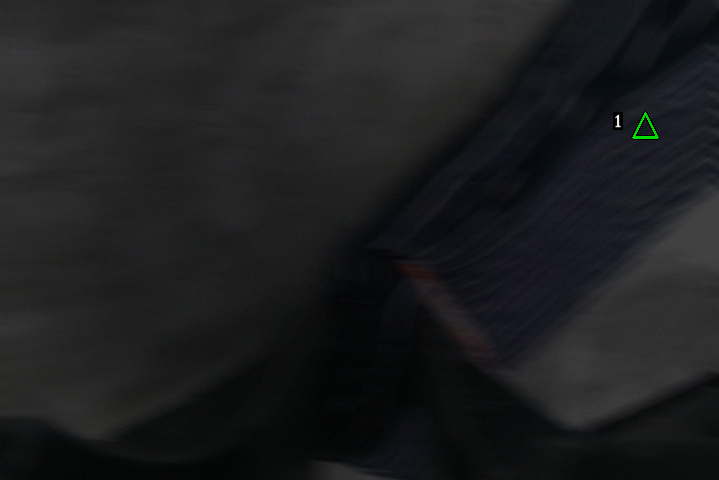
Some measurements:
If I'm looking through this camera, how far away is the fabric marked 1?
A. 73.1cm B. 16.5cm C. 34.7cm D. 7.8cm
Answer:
B
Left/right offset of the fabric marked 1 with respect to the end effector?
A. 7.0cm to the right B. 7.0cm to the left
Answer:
A
